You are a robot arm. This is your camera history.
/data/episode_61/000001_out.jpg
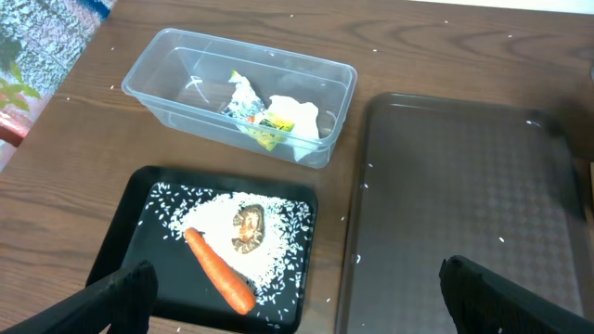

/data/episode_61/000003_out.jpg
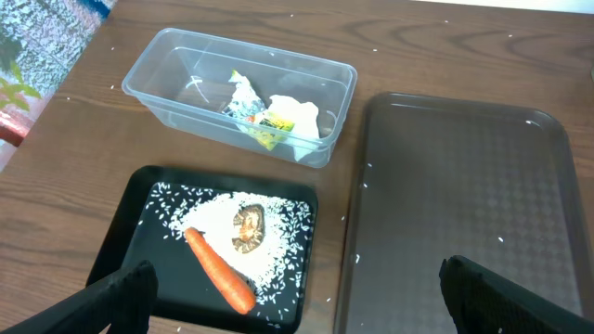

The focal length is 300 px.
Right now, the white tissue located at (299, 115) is 15.3 inches from the gripper tips.
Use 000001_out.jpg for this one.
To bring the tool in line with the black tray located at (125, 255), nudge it left.
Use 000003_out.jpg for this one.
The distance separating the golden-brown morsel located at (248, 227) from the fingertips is 12.5 inches.
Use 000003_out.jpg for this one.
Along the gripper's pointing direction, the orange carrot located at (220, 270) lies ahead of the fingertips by 8.3 inches.
